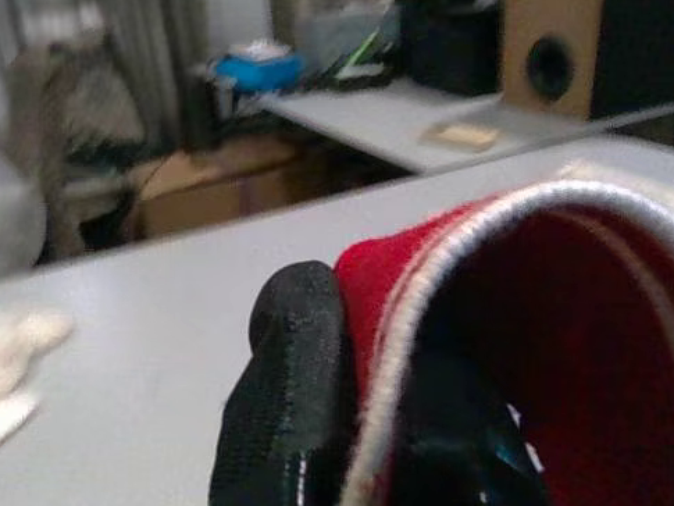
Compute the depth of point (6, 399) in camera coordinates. 43.0 cm
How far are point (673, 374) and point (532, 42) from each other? 108.3 cm
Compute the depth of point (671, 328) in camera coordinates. 6.5 cm
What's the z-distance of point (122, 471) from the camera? 36.8 cm
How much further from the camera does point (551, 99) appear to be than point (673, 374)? 95.7 cm
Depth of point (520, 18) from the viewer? 104.3 cm
